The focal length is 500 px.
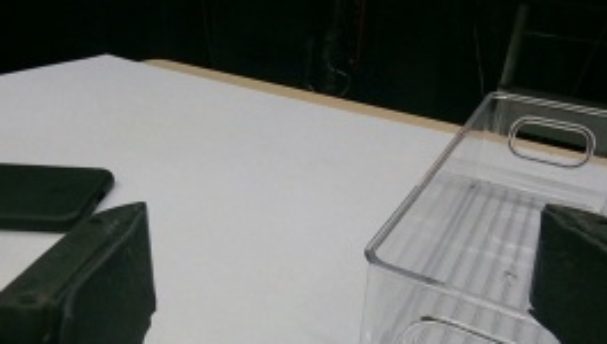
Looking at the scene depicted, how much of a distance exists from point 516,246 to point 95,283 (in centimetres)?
30.0

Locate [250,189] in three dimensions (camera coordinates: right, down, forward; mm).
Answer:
(-40, 13, 377)

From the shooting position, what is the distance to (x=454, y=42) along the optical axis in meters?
1.904

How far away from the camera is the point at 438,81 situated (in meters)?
1.793

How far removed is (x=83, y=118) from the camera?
0.494 m

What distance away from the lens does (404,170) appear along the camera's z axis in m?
0.419

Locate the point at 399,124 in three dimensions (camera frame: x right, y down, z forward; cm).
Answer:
(10.1, -4.9, 52.5)

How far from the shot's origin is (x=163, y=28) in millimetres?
1597

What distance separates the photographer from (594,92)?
71.18 inches

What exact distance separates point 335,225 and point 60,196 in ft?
0.606

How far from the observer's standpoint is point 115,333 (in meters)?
0.079

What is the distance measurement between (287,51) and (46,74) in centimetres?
122.4

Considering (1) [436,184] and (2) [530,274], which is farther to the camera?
(2) [530,274]

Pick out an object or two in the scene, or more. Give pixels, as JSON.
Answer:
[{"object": "clear bin", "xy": [505, 269]}]

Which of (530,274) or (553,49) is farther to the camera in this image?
(553,49)

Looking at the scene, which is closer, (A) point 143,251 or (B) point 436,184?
(A) point 143,251

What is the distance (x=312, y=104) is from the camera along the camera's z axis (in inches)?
22.42

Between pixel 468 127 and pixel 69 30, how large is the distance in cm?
152.9
